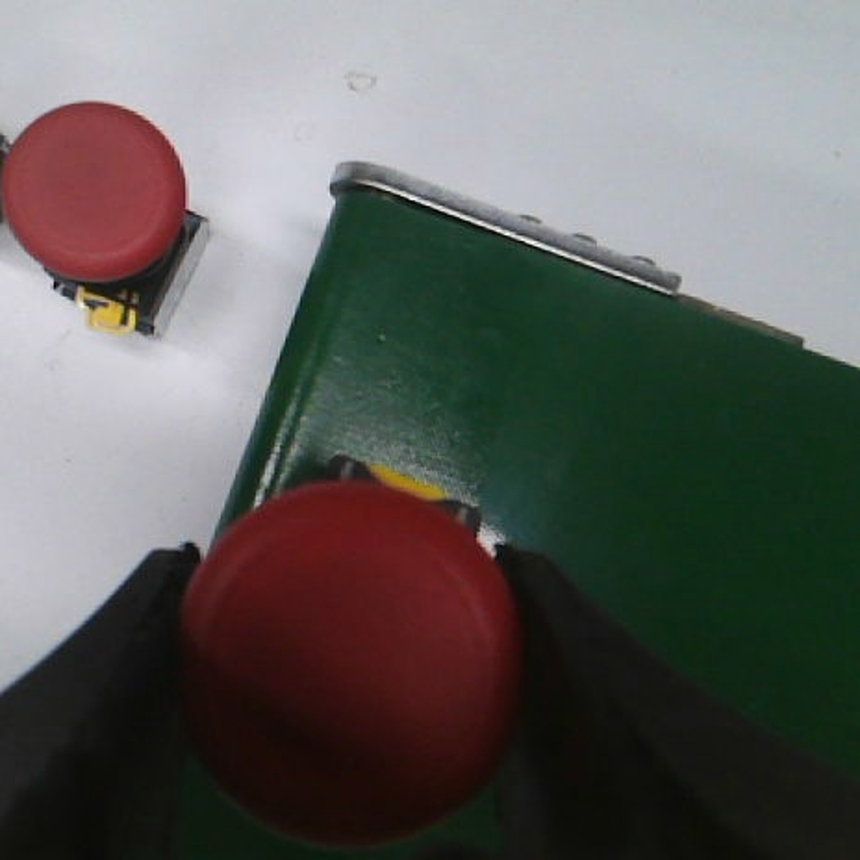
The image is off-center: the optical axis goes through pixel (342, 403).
### How is the red button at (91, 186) positioned relative to the camera? Give its x, y, z in millimetres, where the axes are x right, y up, z backward.
(-53, 46, -192)

